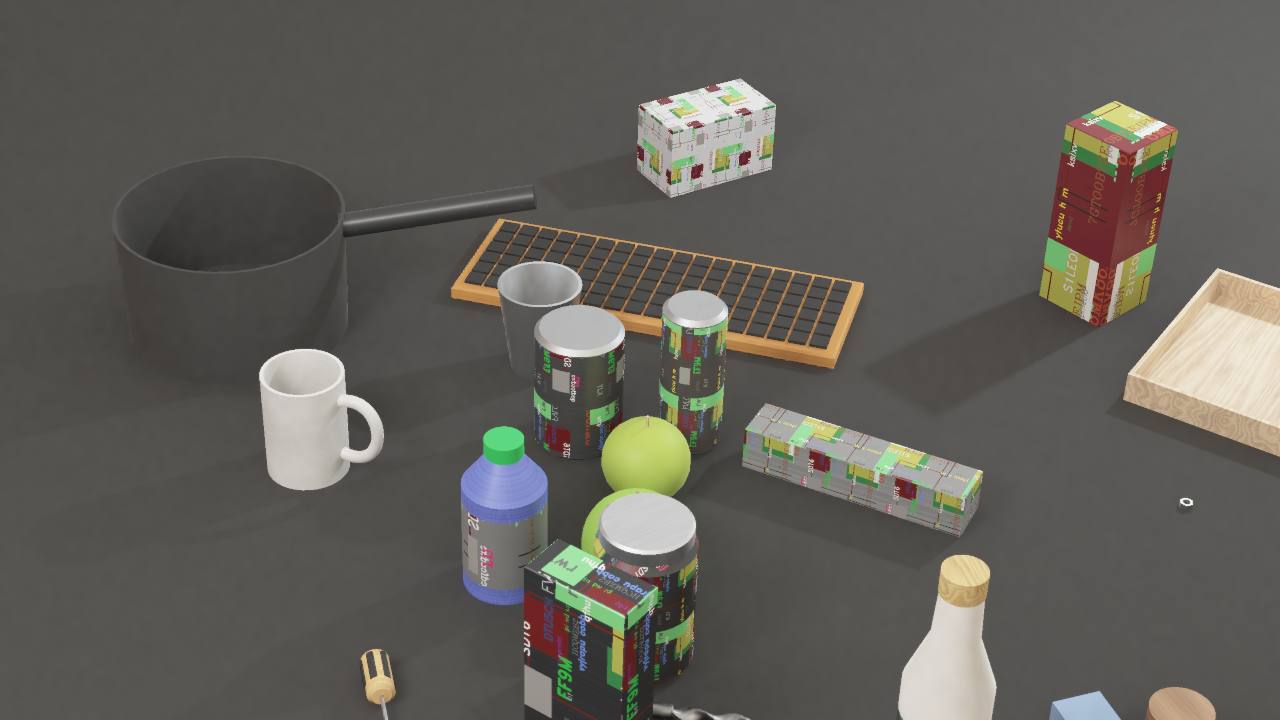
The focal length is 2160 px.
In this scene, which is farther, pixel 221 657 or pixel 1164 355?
pixel 1164 355

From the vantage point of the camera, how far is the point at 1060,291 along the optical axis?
78.30 inches

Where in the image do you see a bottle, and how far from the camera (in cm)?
(952, 651), 134.0 cm

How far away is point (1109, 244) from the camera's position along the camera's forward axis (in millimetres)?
1923

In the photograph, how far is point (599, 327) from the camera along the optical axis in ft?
5.741

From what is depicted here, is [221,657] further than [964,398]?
No

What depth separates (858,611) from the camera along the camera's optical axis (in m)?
1.638

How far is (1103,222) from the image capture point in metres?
1.918

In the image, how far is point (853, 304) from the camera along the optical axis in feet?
6.449

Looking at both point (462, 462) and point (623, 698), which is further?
point (462, 462)

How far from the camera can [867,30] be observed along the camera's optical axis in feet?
8.089

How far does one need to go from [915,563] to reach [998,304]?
1.289 feet

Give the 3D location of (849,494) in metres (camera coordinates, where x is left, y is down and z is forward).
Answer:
(-0.169, 0.109, 1.744)

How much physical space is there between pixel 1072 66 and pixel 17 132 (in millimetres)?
1141

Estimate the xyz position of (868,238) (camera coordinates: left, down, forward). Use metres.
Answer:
(-0.221, -0.118, 2.088)

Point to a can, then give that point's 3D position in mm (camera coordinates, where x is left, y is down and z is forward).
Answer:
[578,380], at (49, 16, 1734)

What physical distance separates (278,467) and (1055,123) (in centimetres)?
98.0

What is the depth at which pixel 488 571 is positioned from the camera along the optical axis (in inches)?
63.65

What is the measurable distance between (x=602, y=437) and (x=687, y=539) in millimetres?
283
